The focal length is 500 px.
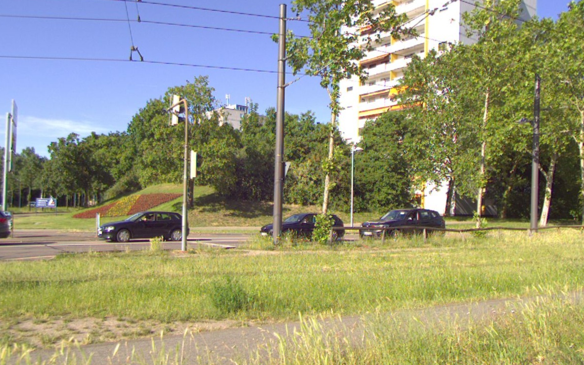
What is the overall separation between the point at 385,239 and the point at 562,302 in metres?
13.5

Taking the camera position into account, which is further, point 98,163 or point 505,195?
point 505,195

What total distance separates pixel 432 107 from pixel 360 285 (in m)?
46.9

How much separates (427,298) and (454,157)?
45276mm

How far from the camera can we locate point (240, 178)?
46883mm

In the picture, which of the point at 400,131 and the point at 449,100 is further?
the point at 400,131

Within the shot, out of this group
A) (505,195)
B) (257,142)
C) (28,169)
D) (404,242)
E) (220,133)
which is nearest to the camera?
(404,242)

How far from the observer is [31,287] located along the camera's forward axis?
7231 millimetres

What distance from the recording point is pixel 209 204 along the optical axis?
4444 cm

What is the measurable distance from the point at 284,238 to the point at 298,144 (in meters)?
34.6

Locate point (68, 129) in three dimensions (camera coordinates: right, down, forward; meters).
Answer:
(-24.71, -5.63, 53.63)

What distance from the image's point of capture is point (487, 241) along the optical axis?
63.5ft

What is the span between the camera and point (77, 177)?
178 feet

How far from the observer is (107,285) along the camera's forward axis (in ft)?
24.5

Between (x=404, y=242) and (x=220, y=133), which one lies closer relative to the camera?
(x=404, y=242)

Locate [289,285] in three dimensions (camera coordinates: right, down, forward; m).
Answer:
(-0.04, 1.51, 7.57)

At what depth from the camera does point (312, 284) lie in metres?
7.53

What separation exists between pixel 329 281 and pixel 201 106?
120 ft

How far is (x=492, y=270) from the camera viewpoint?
948 centimetres

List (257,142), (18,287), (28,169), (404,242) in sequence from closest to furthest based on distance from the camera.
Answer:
(18,287), (404,242), (257,142), (28,169)

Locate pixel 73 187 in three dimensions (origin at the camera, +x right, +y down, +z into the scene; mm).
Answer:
(-26943, 622, 59741)

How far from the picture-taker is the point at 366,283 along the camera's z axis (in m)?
7.69

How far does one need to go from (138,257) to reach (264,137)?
43626 millimetres
